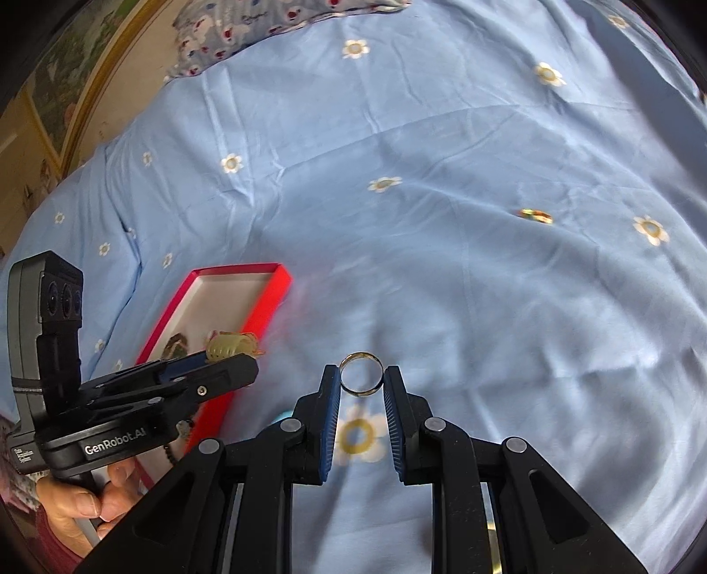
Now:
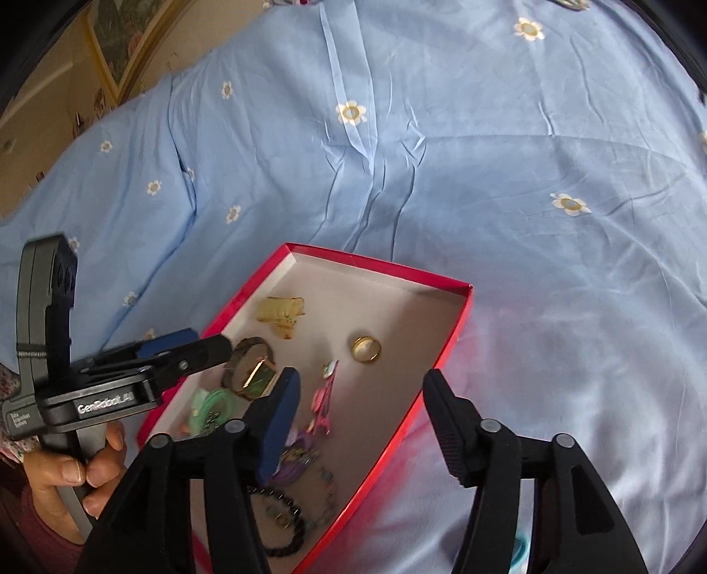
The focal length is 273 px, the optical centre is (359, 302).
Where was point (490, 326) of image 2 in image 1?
[302, 287]
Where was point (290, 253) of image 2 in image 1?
[197, 277]
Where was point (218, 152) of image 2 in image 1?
[149, 211]
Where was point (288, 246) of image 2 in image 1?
[195, 272]
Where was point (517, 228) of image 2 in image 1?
[333, 217]
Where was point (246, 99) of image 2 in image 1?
[162, 165]
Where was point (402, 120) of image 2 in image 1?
[267, 159]
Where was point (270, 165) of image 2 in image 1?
[186, 216]
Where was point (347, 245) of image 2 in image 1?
[236, 264]
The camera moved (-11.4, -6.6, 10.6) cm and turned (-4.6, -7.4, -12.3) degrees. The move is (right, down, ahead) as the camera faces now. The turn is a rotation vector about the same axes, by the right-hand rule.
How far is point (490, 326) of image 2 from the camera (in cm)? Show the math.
Same point in image 1: (302, 287)
Lens distortion: too large to triangulate
Depth by eye: about 18.5 cm
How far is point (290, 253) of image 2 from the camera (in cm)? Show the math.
Same point in image 1: (197, 277)
Lens distortion: too large to triangulate
Depth by eye: about 30.2 cm
